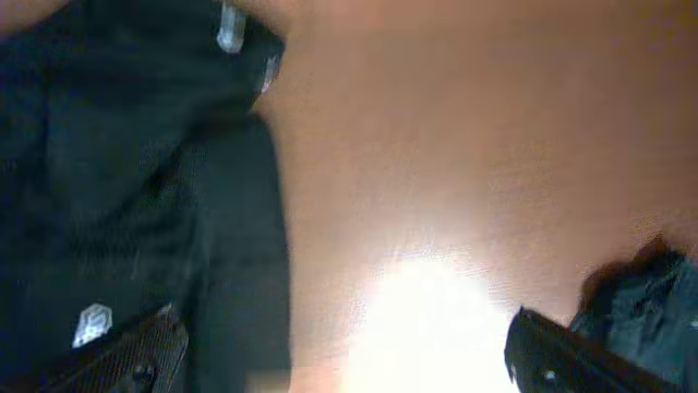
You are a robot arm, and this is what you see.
Which side of the photo is the dark fabric at (x=638, y=318) on, right or left?
Right
Should the operator aim the camera further left or right to frame the black garment at (x=142, y=218) in the middle?
Left
The black garment at (x=142, y=218) should sit in the middle of the final image. Adding canvas is not allowed, only trimming: which side, left or right?
Right
